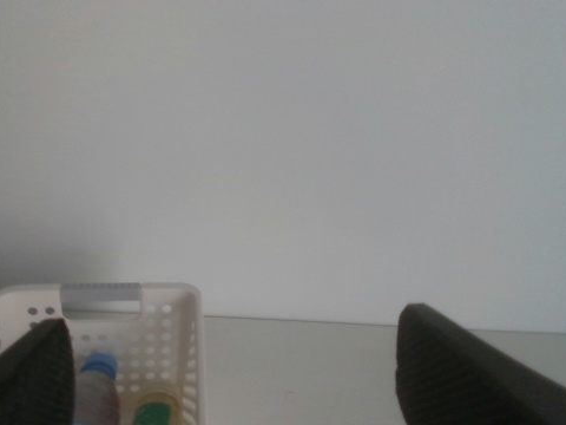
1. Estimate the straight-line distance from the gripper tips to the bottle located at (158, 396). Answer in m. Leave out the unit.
0.402
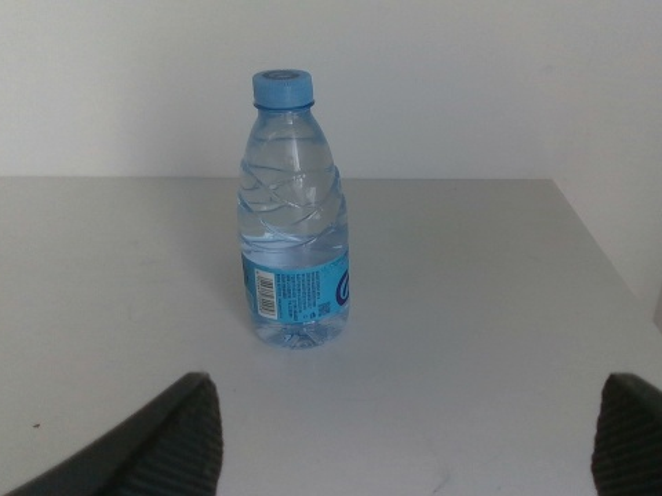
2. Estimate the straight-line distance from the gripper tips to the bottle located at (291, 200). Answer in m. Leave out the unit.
0.245
